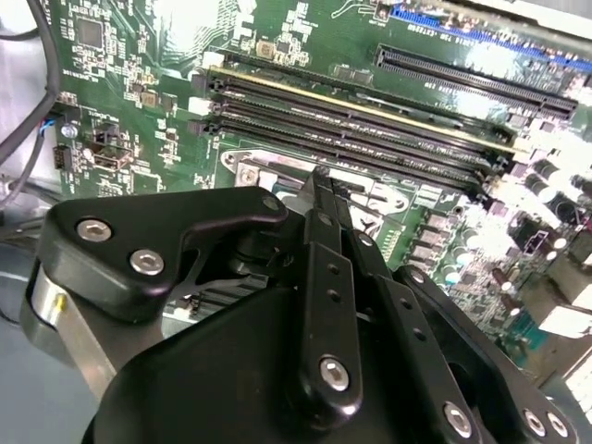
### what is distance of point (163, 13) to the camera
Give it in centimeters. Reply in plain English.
Approximately 16.3 cm.

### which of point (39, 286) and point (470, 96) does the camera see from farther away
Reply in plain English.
It would be point (470, 96).

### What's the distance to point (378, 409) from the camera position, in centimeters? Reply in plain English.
6.8 cm, roughly.

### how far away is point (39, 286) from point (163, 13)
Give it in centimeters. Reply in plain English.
Somewhere around 13.9 cm.

